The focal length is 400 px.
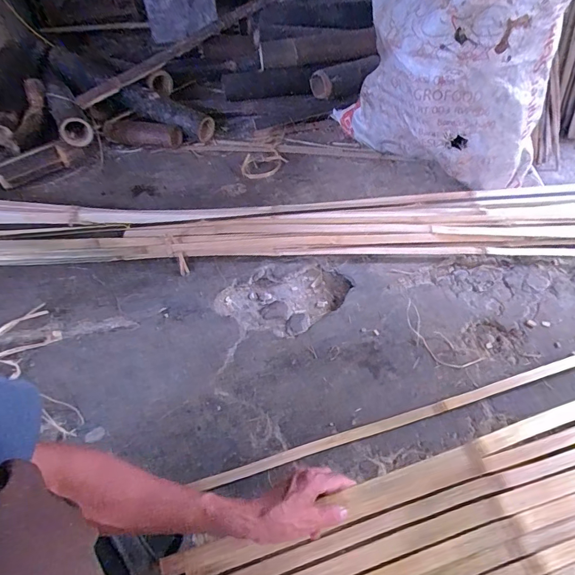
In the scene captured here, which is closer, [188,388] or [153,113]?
[188,388]

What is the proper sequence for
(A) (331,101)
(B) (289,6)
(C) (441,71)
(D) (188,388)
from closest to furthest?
1. (D) (188,388)
2. (C) (441,71)
3. (A) (331,101)
4. (B) (289,6)

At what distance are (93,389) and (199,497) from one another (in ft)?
1.121

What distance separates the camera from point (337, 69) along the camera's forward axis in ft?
3.447

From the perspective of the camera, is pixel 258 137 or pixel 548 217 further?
pixel 258 137

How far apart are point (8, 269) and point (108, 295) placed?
0.786 feet

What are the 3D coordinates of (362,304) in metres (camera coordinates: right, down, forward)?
(0.147, 0.034, 0.778)

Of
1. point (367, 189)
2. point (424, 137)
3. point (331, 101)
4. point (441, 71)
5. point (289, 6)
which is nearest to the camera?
point (441, 71)

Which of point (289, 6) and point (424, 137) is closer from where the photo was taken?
point (424, 137)

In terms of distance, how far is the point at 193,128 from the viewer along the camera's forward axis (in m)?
1.117

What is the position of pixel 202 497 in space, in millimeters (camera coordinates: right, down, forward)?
(-94, 233, 440)

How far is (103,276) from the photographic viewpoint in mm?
843

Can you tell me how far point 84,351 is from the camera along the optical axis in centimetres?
73.2

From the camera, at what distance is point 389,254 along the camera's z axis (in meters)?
0.845

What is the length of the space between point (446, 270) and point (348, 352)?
0.290m

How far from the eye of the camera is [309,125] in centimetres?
118.4

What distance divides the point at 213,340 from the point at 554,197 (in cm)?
84.0

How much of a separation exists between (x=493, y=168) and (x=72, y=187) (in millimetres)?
1041

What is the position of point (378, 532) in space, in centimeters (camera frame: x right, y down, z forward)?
(12.4, 33.3, 54.0)

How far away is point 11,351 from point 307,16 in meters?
1.453

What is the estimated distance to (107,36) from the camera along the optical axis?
1.736 meters

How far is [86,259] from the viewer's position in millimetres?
858

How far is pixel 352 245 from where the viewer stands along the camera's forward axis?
854 millimetres
